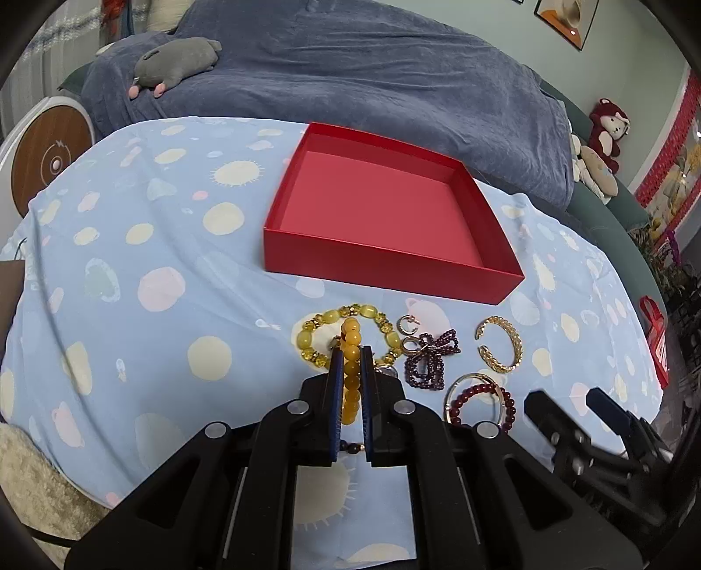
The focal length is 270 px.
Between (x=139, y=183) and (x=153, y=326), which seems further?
(x=139, y=183)

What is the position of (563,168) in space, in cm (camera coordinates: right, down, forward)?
(108.7, -59.9, 95.9)

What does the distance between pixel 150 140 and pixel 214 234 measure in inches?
12.59

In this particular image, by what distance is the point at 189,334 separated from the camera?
172 millimetres

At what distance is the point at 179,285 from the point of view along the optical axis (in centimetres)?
19.3

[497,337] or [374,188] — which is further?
[374,188]

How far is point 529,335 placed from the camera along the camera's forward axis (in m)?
0.247

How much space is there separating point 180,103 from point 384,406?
1065mm

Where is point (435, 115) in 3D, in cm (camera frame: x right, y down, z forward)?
(32.6, -65.5, 85.9)

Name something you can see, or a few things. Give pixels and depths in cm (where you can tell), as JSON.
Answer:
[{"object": "red box", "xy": [386, 219], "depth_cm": 30.3}, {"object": "amber bead bracelet", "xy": [352, 368]}]

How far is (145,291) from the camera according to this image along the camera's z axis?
18.1cm

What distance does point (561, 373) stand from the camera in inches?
8.88

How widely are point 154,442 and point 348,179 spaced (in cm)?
35.0

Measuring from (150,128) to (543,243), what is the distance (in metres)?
0.780

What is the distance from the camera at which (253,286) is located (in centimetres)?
21.1

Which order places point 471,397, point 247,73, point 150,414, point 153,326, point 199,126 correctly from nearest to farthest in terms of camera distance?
point 150,414 < point 153,326 < point 471,397 < point 199,126 < point 247,73

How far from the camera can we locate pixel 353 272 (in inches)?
8.77

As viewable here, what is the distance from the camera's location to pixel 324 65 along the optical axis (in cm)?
88.6
